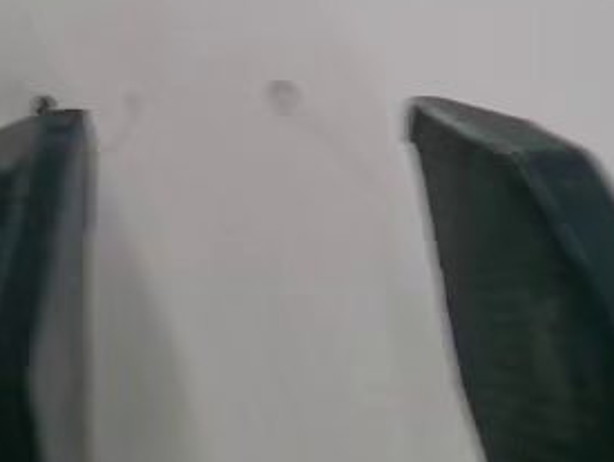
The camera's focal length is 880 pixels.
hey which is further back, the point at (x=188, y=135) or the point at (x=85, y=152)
The point at (x=188, y=135).
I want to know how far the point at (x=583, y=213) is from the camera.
7.1 cm.
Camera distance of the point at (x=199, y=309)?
12.2 cm.
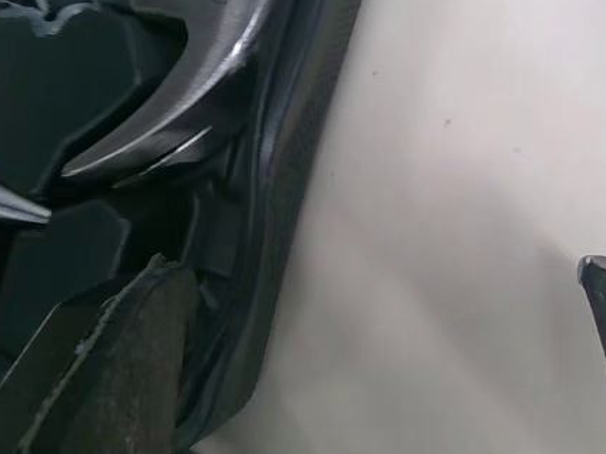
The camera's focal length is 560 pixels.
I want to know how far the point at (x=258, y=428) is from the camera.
13.9 cm.
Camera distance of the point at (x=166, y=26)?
11.3 cm.
